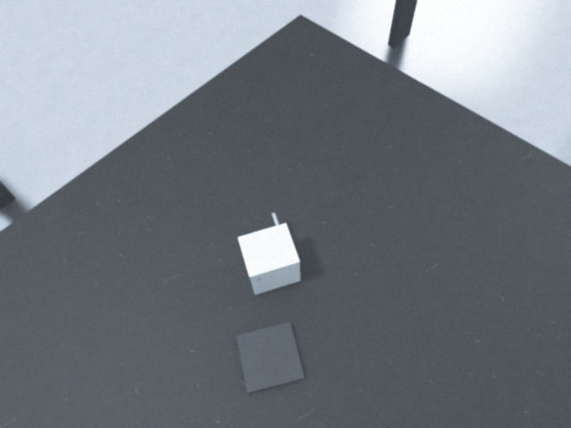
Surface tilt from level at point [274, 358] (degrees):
0
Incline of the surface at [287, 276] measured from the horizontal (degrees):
90
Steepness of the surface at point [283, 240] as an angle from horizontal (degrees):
0
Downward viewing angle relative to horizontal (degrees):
60
